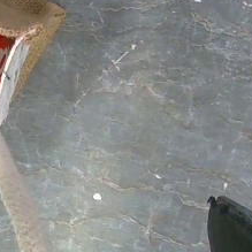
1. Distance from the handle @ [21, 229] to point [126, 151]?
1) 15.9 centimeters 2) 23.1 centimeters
2
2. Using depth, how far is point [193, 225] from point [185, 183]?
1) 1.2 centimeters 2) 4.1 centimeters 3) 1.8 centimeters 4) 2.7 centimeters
2
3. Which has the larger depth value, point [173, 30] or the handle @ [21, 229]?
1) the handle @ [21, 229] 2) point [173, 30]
2
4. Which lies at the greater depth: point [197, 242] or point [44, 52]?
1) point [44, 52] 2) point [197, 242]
2
